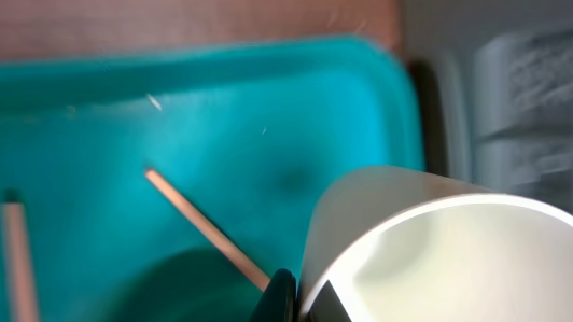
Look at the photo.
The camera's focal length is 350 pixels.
Input: For this image, is the camera closer to pixel (518, 25) or not, when compared with pixel (477, 284)?
Output: no
Input: When you look at this picture and think about how far things are from the camera, which would you say is nearer, pixel (494, 100) or pixel (103, 110)?
Output: pixel (103, 110)
Input: Range to pixel (218, 182)? I need it in inches. Leave out the unit.
Output: 7.0
Input: quick q: pixel (535, 108) under 10 in from the cam?
Output: yes
Input: Report the point-to-point distance between pixel (518, 25) and pixel (408, 149). I need it in inches. Leave out the unit.
Output: 3.4
